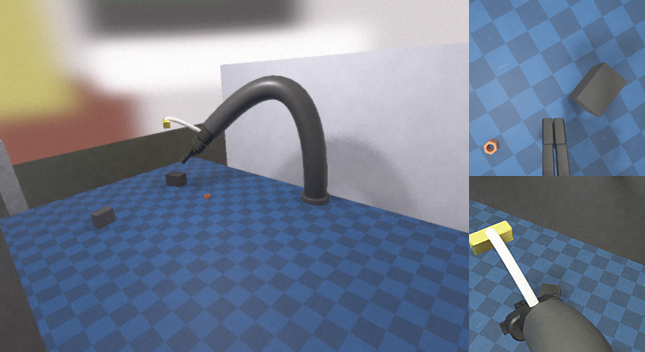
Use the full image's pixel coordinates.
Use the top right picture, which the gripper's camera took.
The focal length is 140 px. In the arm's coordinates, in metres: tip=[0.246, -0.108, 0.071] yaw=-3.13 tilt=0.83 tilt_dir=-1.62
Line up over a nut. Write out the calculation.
Nut: pixel (489, 150)
Where the gripper would land if lowered vertically: (544, 105)
Error right in the picture: about -0.092 m
Error up in the picture: about -0.071 m
Picture right, in the arm's axes = (cos(yaw), sin(yaw)) = (cos(-3.13), sin(-3.13)) = (-1.000, -0.012)
Picture up, in the arm's axes = (-sin(yaw), cos(yaw)) = (0.012, -1.000)
Move = error right * picture right + error up * picture up = -0.092 * (-1.000, -0.012) + (-0.071) * (0.012, -1.000) = (0.091, 0.072) m
Goal = tip + move = (0.246, -0.108) + (0.091, 0.072) = (0.337, -0.036) m
Distance to move = sqrt(0.091^2 + 0.072^2) = 0.116 m
Lined up before the move (within 0.02 m)? 0.116 >= 0.02, so no
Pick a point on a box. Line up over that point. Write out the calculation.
Box: pixel (598, 89)
Where the gripper would land if lowered vertically: (544, 105)
Error right in the picture: about 0.075 m
Error up in the picture: about 0.028 m
Picture right, in the arm's axes = (cos(yaw), sin(yaw)) = (cos(-3.13), sin(-3.13)) = (-1.000, -0.012)
Picture up, in the arm's axes = (-sin(yaw), cos(yaw)) = (0.012, -1.000)
Move = error right * picture right + error up * picture up = 0.075 * (-1.000, -0.012) + 0.028 * (0.012, -1.000) = (-0.075, -0.029) m
Goal = tip + move = (0.246, -0.108) + (-0.075, -0.029) = (0.171, -0.137) m
Distance to move = sqrt((-0.075)^2 + (-0.029)^2) = 0.080 m
Lined up before the move (within 0.02 m)? 0.080 >= 0.02, so no
